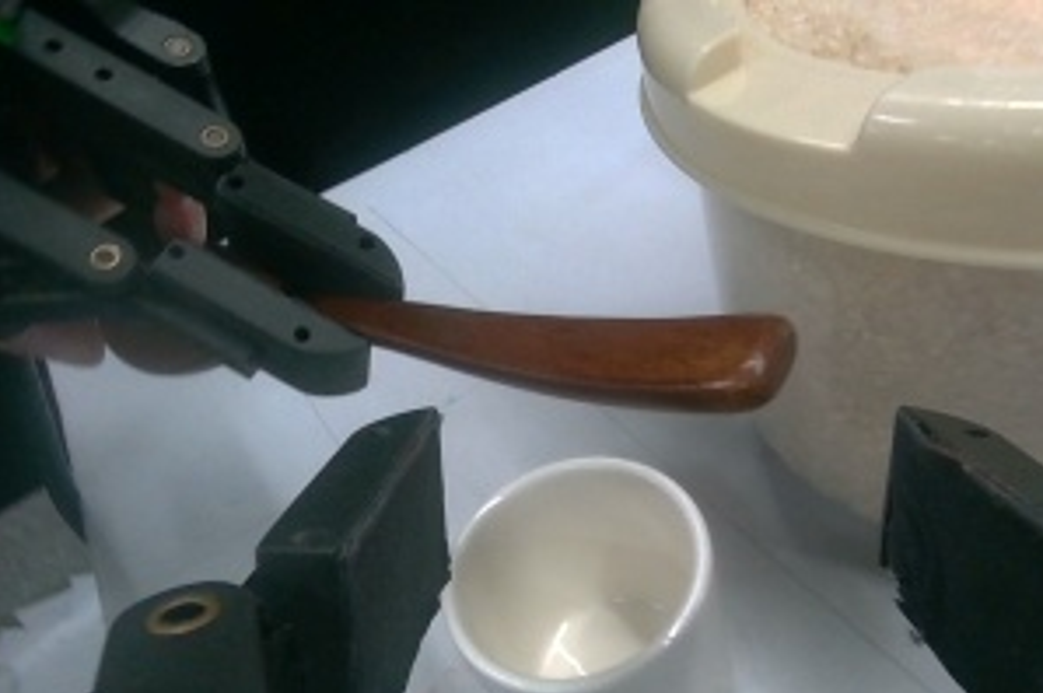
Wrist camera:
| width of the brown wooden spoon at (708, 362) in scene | 0.013 m |
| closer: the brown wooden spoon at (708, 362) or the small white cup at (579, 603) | the brown wooden spoon |
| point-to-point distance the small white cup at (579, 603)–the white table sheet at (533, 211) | 0.259 m |
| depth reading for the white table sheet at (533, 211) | 0.422 m |
